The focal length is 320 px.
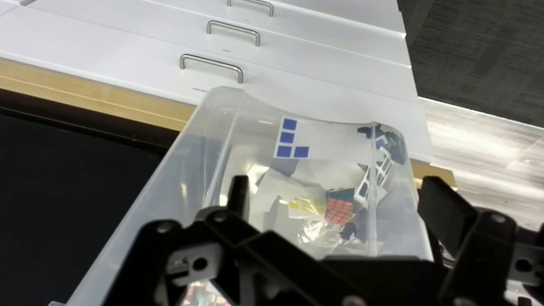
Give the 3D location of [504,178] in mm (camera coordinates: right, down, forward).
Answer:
(1154, 126, 1567)

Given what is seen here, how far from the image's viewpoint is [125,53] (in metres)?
0.549

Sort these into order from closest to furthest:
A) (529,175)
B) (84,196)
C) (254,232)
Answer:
1. (254,232)
2. (84,196)
3. (529,175)

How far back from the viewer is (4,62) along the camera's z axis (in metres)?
0.490

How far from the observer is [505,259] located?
0.087 metres

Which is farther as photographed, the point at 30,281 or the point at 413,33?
the point at 413,33

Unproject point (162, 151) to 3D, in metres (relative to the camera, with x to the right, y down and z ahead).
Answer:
(-0.161, -0.003, 0.467)

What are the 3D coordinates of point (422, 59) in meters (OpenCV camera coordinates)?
(0.609, -0.378, 1.281)

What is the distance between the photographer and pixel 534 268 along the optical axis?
11.1 centimetres

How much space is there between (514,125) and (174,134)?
150.0cm

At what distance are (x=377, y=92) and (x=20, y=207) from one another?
57.9cm

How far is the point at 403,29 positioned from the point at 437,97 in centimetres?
67.8

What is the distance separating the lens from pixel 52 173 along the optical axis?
1.392ft

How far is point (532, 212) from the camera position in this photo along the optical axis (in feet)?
5.513

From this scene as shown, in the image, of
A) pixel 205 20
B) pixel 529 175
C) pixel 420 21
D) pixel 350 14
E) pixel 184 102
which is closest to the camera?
pixel 184 102

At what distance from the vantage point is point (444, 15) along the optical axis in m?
1.152

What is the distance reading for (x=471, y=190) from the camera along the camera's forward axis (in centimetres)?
165.9

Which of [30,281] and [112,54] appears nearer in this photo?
[30,281]

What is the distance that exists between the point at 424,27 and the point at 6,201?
51.83 inches

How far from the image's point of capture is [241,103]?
0.378 meters

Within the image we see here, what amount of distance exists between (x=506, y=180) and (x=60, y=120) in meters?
1.858

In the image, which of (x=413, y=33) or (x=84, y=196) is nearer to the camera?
(x=84, y=196)

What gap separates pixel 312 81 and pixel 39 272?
1.598 feet
